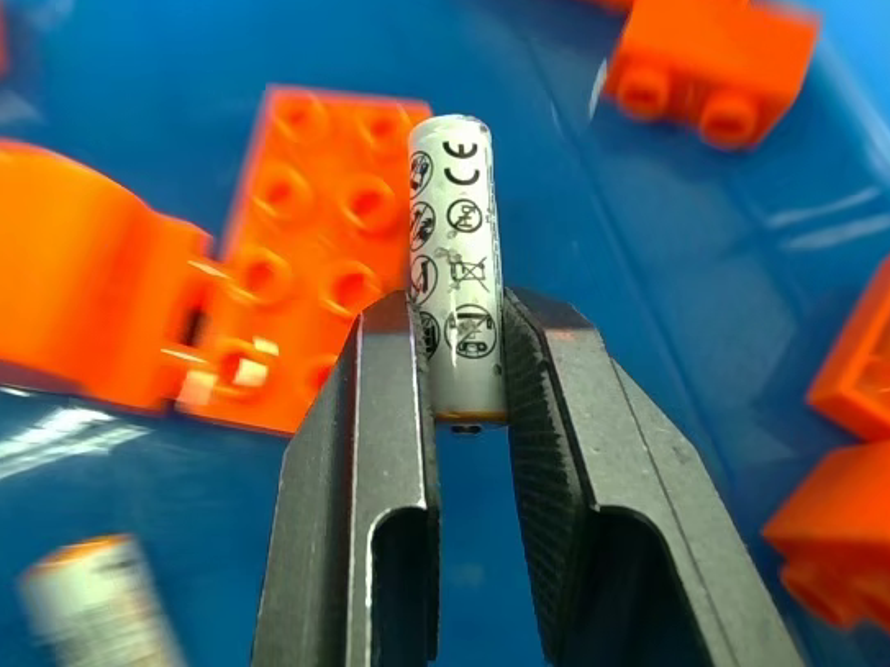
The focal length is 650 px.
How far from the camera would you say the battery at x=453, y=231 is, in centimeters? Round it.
Roughly 10 centimeters.
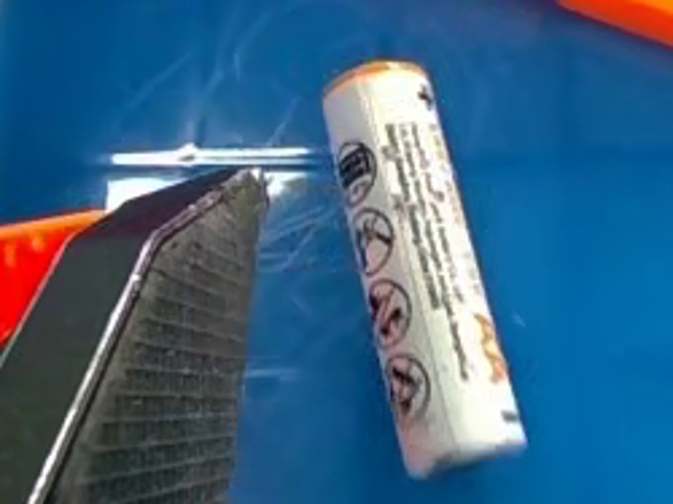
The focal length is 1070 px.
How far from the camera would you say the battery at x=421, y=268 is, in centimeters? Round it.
Roughly 12 centimeters.
